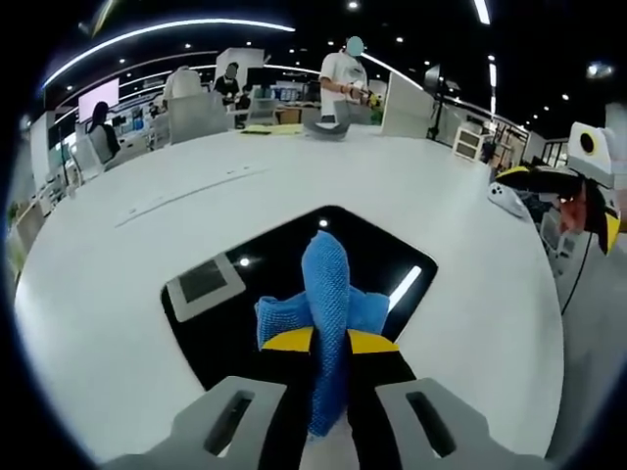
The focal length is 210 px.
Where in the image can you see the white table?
(127, 284)

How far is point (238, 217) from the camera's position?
0.237 meters

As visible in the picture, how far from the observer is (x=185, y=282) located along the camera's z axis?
0.146m

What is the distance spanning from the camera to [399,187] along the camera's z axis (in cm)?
37.0

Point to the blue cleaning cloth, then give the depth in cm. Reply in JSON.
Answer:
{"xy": [323, 308], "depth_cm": 11.2}

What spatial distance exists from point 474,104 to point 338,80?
19.135 feet

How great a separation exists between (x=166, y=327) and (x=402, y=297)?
19.4 centimetres

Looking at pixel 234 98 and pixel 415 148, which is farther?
pixel 234 98

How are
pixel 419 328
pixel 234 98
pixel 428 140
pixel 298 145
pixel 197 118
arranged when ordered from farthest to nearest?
1. pixel 234 98
2. pixel 428 140
3. pixel 197 118
4. pixel 298 145
5. pixel 419 328

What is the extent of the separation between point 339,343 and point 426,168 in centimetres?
58.4

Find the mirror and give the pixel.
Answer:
(372, 250)

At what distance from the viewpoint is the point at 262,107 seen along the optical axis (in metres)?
2.541

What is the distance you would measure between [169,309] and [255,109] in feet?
10.425

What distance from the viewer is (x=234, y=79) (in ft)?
9.385

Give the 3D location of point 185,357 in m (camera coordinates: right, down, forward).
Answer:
(-0.092, 0.078, 0.098)

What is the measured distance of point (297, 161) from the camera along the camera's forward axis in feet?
1.415

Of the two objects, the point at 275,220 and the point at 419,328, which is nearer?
the point at 419,328

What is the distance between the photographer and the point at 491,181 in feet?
1.527

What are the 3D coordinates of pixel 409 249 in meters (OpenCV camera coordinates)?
(0.093, 0.010, 0.213)

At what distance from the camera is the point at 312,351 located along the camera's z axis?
0.089 metres
